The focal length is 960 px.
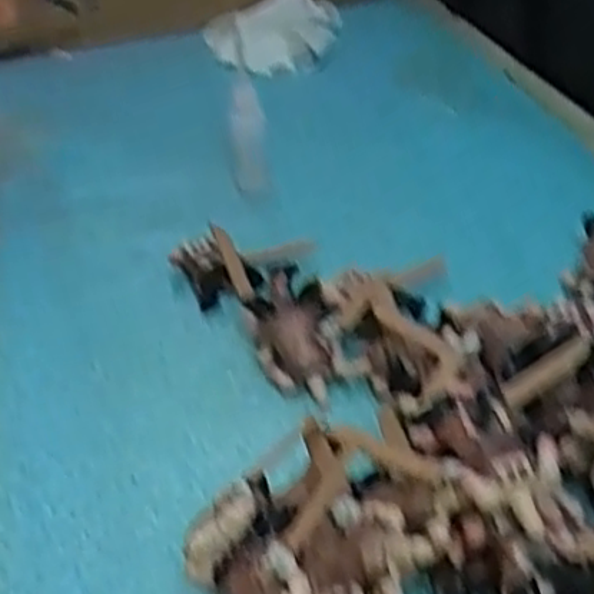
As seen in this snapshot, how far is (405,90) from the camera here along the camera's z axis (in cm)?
75.4

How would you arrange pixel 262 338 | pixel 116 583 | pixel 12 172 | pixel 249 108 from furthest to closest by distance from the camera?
pixel 12 172, pixel 249 108, pixel 262 338, pixel 116 583

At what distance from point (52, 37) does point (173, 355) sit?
50.3 cm

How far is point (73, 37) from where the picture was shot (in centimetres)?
89.0

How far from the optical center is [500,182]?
0.724 metres

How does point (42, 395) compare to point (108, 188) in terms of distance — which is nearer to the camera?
point (42, 395)

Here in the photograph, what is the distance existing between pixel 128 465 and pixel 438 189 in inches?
14.66

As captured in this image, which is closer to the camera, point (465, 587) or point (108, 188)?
point (465, 587)

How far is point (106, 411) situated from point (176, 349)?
0.052 meters

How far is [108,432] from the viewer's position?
0.451 m

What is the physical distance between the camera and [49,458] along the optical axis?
43.7 cm

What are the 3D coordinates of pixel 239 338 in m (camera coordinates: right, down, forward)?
(-0.029, 0.021, 0.492)

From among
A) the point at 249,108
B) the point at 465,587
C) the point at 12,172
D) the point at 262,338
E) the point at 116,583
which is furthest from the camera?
the point at 12,172

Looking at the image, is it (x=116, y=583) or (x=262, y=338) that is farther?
(x=262, y=338)

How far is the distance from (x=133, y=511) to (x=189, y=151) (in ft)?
0.968

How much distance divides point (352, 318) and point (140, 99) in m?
0.354

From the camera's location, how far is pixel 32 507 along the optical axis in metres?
0.412

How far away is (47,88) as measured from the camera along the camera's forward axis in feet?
2.565

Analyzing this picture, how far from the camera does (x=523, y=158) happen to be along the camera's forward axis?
0.730 meters

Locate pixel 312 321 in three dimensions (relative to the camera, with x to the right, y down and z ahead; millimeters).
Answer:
(8, 12, 460)

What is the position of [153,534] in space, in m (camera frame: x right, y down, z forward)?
(-0.059, 0.099, 0.392)

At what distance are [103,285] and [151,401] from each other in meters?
0.118

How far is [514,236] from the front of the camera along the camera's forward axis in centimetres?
71.5
